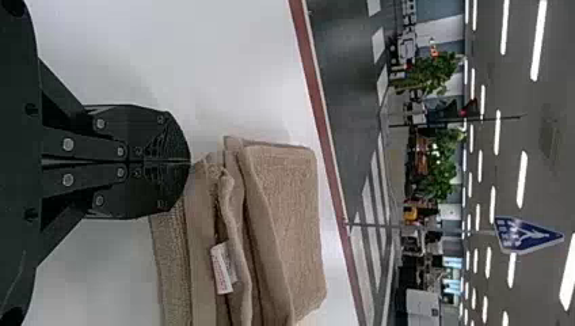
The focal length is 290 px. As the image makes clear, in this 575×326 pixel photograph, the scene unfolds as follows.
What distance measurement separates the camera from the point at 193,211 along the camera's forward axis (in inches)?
8.44

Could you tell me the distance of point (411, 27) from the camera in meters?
7.428

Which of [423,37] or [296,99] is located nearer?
[296,99]

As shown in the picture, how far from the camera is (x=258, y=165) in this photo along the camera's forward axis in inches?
10.20

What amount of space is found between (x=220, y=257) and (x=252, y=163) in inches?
3.16

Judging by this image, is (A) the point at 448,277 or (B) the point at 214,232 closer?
(B) the point at 214,232

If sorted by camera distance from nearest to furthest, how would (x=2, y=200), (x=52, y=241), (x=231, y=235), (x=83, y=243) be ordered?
(x=2, y=200), (x=52, y=241), (x=83, y=243), (x=231, y=235)

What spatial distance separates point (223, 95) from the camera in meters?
0.272

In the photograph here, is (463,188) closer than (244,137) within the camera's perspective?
No

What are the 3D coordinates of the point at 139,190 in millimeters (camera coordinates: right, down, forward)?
(-85, 17, 167)

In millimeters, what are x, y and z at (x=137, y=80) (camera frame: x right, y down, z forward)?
(-102, -55, 199)

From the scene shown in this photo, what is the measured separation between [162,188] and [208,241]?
56 millimetres

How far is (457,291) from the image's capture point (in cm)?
813.4

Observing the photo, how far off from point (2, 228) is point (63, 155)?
0.038 m

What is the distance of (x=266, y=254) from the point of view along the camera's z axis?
254 mm

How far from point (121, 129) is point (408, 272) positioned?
8.579 m

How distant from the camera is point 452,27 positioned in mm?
7287

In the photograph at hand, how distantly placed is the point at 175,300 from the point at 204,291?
0.81 inches

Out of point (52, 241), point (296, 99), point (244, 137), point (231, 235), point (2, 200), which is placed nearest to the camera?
point (2, 200)

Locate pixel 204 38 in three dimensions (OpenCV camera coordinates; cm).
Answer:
(-7.2, -10.5, 25.0)

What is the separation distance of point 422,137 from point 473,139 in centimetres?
143.6

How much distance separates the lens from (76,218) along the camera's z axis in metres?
0.136

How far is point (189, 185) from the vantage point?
216mm
